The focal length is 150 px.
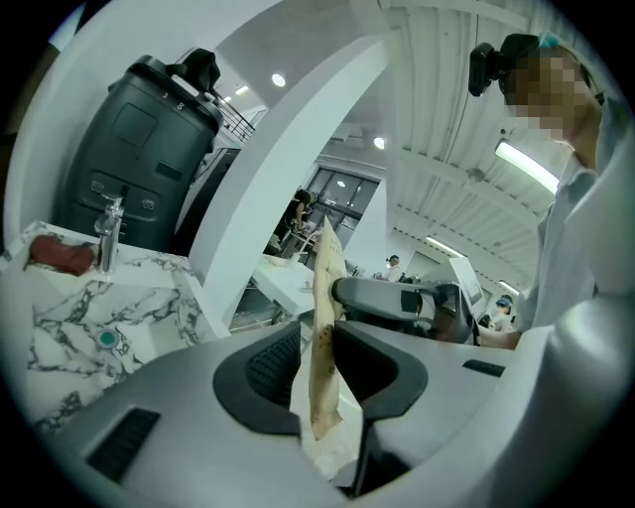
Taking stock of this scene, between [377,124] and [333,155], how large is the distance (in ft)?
8.263

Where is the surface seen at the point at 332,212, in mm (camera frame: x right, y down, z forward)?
(608, -1597, 5994)

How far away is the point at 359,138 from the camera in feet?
15.499

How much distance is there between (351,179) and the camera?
19.405 feet

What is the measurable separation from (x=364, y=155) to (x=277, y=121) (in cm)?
612.0

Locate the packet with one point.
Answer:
[323, 343]

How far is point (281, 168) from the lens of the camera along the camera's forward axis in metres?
0.511

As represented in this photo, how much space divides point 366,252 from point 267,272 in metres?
4.891

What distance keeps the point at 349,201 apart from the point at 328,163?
2369 millimetres

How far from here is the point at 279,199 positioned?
582 mm

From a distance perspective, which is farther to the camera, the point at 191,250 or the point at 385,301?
the point at 191,250

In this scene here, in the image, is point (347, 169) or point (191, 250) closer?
point (191, 250)

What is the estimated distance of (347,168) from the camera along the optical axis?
19.398ft

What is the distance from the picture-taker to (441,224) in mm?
3103

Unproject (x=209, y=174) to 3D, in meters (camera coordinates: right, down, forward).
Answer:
(-0.759, -0.547, 0.851)

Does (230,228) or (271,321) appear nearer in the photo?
(230,228)

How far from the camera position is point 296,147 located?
0.511m

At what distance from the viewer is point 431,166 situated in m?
1.683
